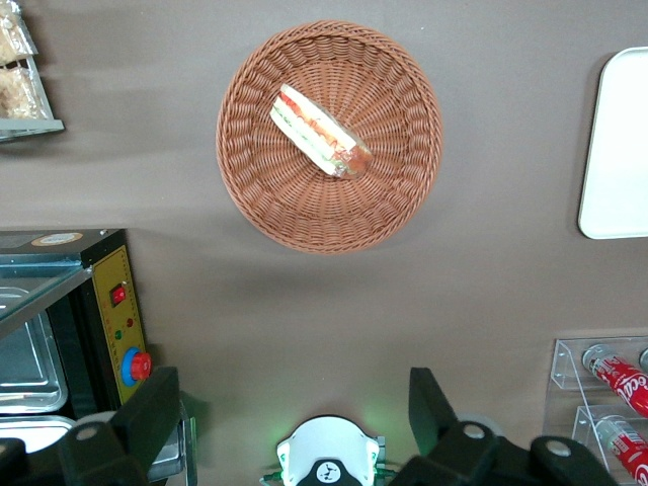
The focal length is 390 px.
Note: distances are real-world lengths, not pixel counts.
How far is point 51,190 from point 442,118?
58.3 cm

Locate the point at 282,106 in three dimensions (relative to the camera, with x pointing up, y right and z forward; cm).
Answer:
(18.1, -5.6, 50.2)

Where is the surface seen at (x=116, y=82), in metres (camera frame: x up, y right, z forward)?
(0.227, -0.288, 0.535)

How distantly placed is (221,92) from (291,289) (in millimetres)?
309

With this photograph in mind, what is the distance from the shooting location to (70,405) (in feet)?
1.85

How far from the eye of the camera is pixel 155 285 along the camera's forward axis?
63.0 cm

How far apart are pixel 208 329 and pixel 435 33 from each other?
560mm

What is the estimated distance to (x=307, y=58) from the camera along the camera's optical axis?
0.51 metres

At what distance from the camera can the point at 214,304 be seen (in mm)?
641

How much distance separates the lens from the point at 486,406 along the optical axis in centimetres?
70.9

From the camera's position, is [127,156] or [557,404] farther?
[557,404]

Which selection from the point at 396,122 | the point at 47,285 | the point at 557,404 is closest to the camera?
the point at 47,285

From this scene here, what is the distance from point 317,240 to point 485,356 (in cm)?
36.8

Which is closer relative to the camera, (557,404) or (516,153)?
(516,153)

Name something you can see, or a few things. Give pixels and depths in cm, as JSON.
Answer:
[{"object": "tray", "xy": [618, 152], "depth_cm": 56.5}, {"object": "basket", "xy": [404, 208], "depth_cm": 54.2}, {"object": "black oven", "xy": [100, 303], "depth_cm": 52.1}, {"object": "sandwich", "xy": [320, 132], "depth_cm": 45.7}]

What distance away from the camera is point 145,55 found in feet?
1.72

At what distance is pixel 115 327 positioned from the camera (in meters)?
0.56

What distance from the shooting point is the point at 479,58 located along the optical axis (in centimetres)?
52.7
